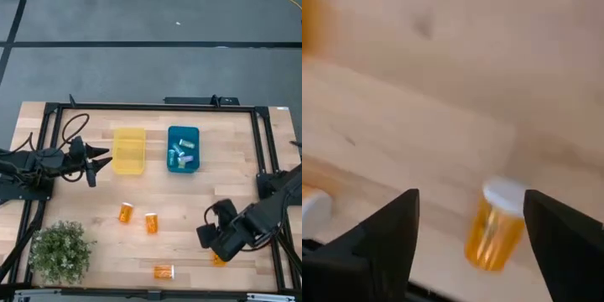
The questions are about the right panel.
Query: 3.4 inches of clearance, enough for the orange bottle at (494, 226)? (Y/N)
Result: Y
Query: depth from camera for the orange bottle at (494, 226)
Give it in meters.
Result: 0.217 meters
